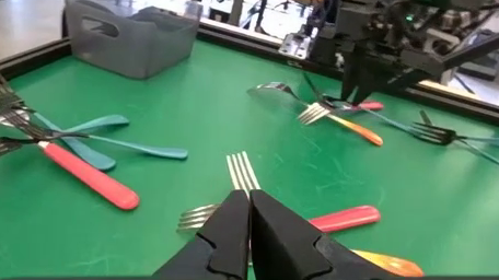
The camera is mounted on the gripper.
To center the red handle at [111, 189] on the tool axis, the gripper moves 95mm left and 76mm down.
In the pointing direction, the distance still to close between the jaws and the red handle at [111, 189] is 159mm.
